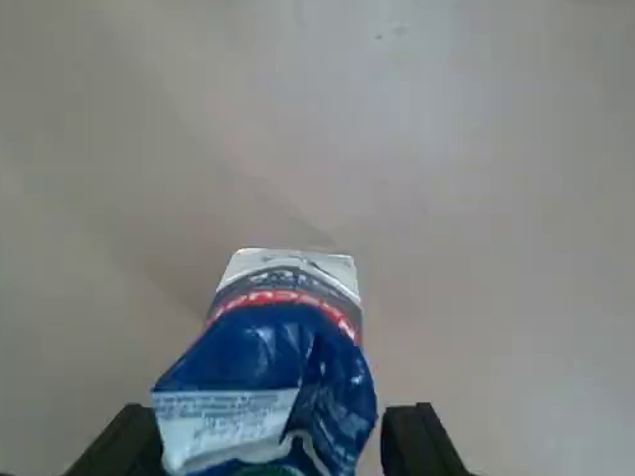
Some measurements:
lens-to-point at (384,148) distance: 31 centimetres
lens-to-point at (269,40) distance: 30 centimetres
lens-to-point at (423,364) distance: 33 centimetres
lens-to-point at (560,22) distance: 30 centimetres
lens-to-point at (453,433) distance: 33 centimetres
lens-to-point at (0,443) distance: 33 centimetres
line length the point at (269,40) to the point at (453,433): 28 centimetres
